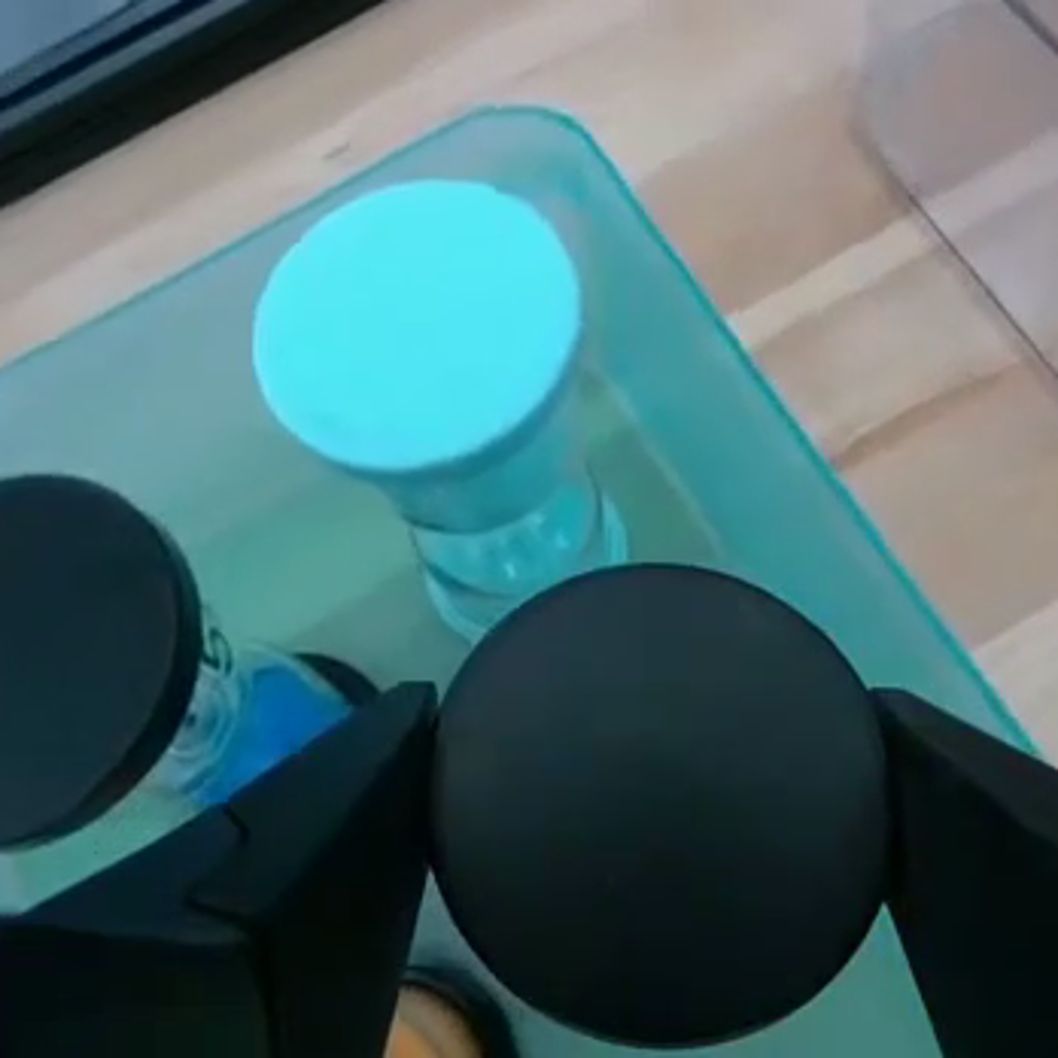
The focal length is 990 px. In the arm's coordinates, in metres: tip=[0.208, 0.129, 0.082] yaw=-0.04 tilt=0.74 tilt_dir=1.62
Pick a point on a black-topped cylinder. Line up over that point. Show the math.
Black-topped cylinder: at (652, 807)
Spot straight below the gripper: (643, 728)
Gap right in the picture ≈ 0.000 m
Gap up in the picture ≈ -0.011 m
Picture right, in the arm's axes = (cos(yaw), sin(yaw)) = (cos(-0.04), sin(-0.04)) = (0.999, -0.040)
Picture up, in the arm's axes = (-sin(yaw), cos(yaw)) = (0.040, 0.999)
Move = gap right × picture right + gap up × picture up = 0.000 × (0.999, -0.040) + (-0.011) × (0.040, 0.999) = (0.000, -0.011) m
Target = tip + move = (0.208, 0.129) + (0.000, -0.011) = (0.208, 0.118) m
Length of the move = √(0.000² + (-0.011)²) = 0.011 m
Already lined up (within 0.02 m)? 0.011 < 0.02, so yes
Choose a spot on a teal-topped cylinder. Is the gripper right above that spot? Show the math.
Teal-topped cylinder: at (418, 320)
Spot straight below the gripper: (643, 728)
Gap right in the picture ≈ -0.027 m
Gap up in the picture ≈ 0.053 m
Picture right, in the arm's axes = (cos(yaw), sin(yaw)) = (cos(-0.04), sin(-0.04)) = (0.999, -0.040)
Picture up, in the arm's axes = (-sin(yaw), cos(yaw)) = (0.040, 0.999)
Move = gap right × picture right + gap up × picture up = -0.027 × (0.999, -0.040) + 0.053 × (0.040, 0.999) = (-0.025, 0.054) m
Target = tip + move = (0.208, 0.129) + (-0.025, 0.054) = (0.183, 0.183) m
Length of the move = √((-0.025)² + 0.054²) = 0.060 m
Lined up (within 0.02 m)? 0.060 ≥ 0.02, so no
